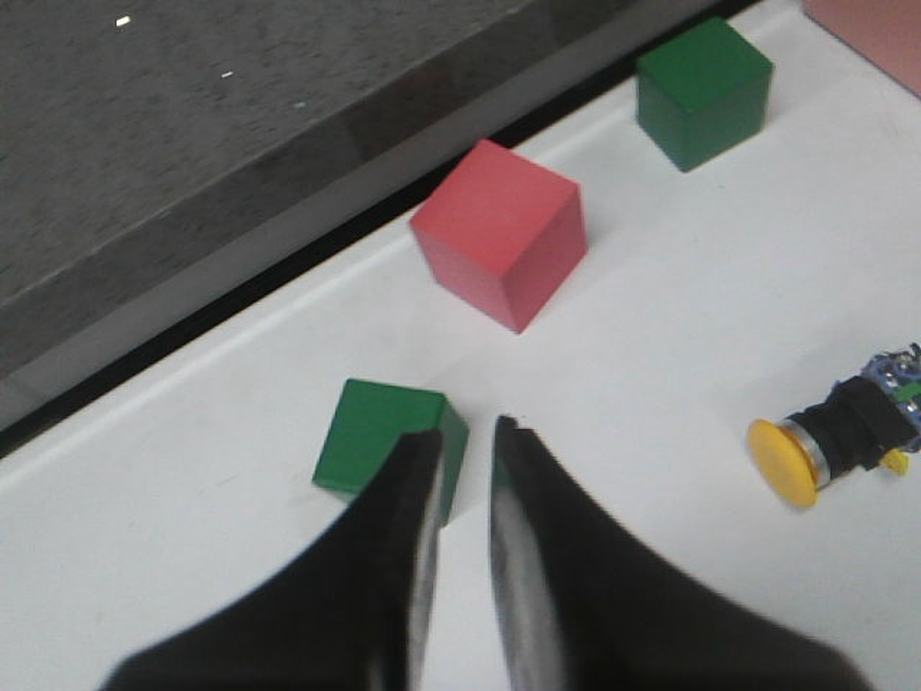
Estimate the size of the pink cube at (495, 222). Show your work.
Physical size ≈ 8.0 cm
Endpoints: (444, 182), (564, 278)
Apparent size = sqrt((564 - 444)^2 + (278 - 182)^2) = 154 px
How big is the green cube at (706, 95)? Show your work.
Physical size ≈ 6.4 cm
Endpoints: (675, 39), (734, 144)
Apparent size = sqrt((734 - 675)^2 + (144 - 39)^2) = 120 px
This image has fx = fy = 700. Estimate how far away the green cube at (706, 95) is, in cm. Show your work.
Depth = focal length * physical size / apparent size = 700 * 6.4 / 120 = 37.3 cm
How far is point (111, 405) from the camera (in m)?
0.41
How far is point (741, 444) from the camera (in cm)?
31.7
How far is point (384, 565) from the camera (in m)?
0.08
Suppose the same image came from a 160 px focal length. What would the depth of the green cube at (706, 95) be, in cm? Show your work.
Depth = focal length * physical size / apparent size = 160 * 6.4 / 120 = 8.5 cm
